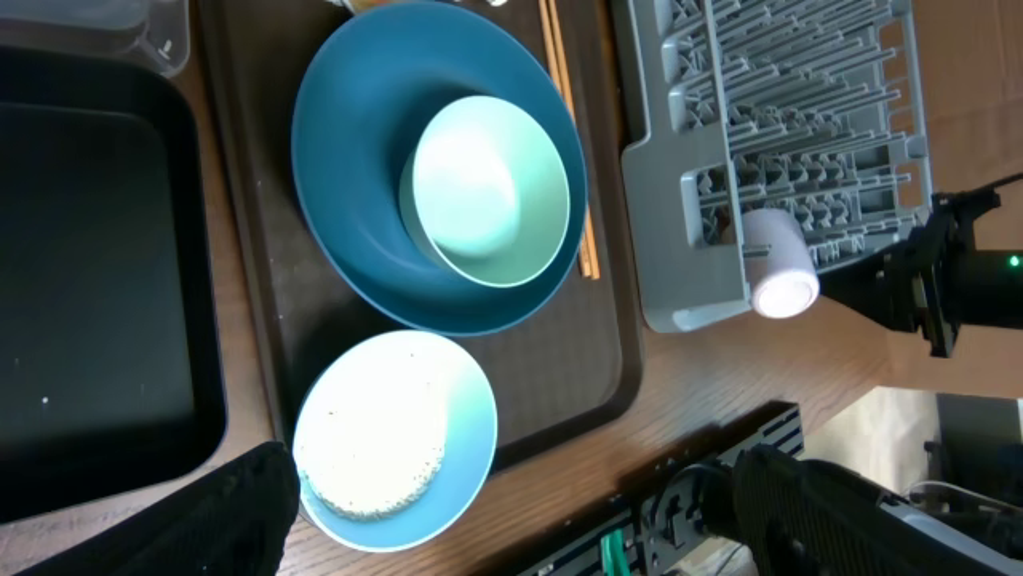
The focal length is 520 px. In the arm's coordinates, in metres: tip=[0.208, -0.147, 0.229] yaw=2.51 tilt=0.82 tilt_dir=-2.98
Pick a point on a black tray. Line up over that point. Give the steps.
Black tray: at (112, 383)
Where the gripper would land: (252, 379)
Error right in the picture ~ -0.061 m
Error up in the picture ~ 0.001 m
Picture right, in the arm's axes = (cos(yaw), sin(yaw)) = (cos(2.51), sin(2.51)) = (-0.807, 0.590)
Picture up, in the arm's axes = (-sin(yaw), cos(yaw)) = (-0.590, -0.807)
Move = error right * picture right + error up * picture up = -0.061 * (-0.807, 0.590) + 0.001 * (-0.590, -0.807) = (0.049, -0.037) m
New position = tip + move = (0.208, -0.147) + (0.049, -0.037) = (0.257, -0.184) m
Distance to move = sqrt(0.049**2 + (-0.037)**2) = 0.061 m
Lined up before moving (within 0.02 m)? 0.061 >= 0.02, so no
